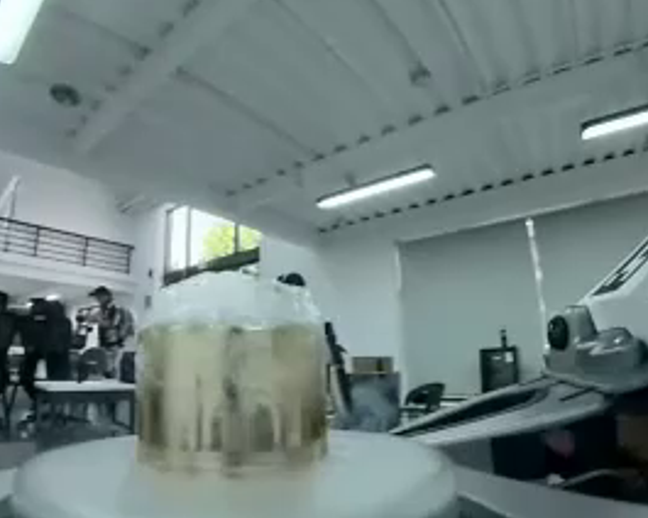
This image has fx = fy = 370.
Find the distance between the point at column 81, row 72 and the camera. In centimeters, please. Around 216.2 cm
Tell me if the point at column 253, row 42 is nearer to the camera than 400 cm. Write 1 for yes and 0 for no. 1
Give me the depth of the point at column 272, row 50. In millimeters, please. Around 2319 mm
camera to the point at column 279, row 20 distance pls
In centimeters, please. Around 208.9 cm
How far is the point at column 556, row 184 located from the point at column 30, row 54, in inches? Around 202.9 in
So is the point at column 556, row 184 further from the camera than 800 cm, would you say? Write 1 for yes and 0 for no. 0
